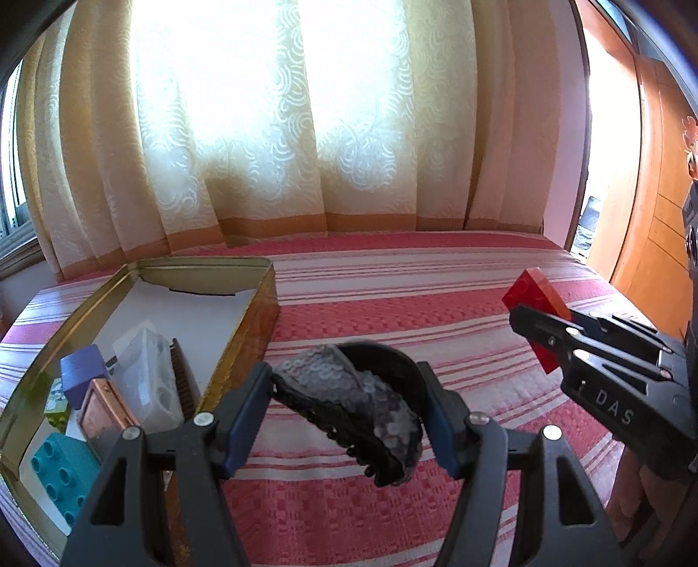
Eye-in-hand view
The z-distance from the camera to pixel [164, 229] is 13.2 inches.
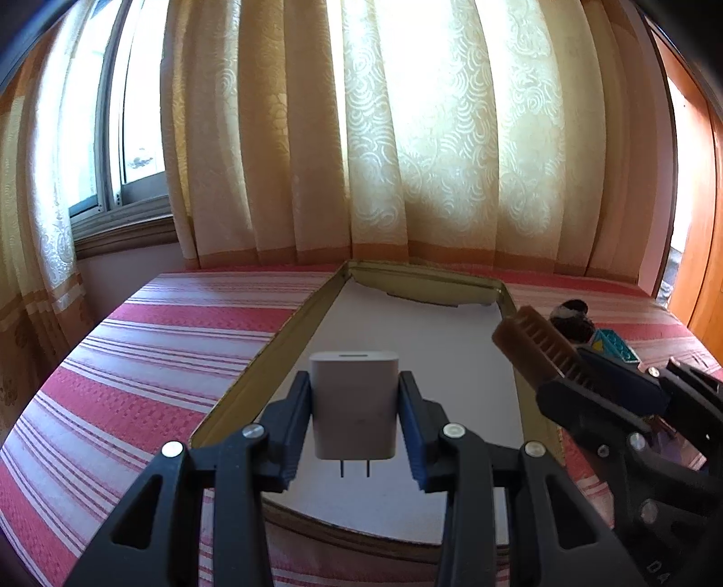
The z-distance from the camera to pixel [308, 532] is 4.1 inches.
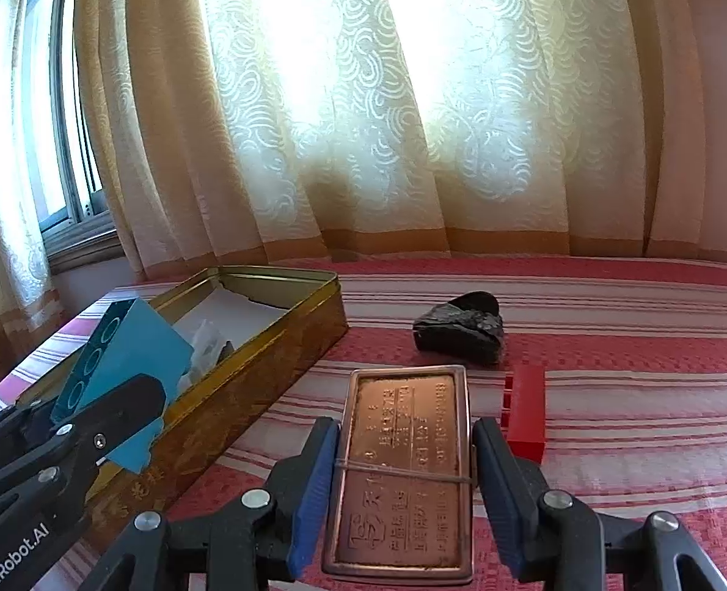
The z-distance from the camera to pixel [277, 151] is 17.3 inches.
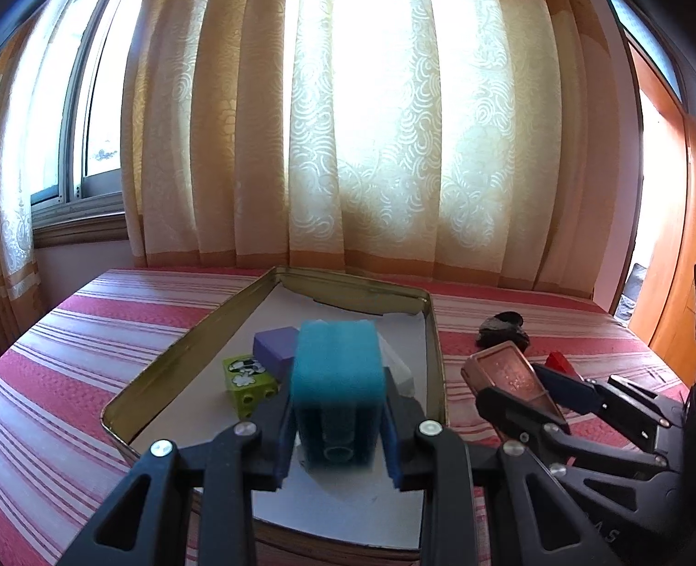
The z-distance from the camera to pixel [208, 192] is 15.6 inches.
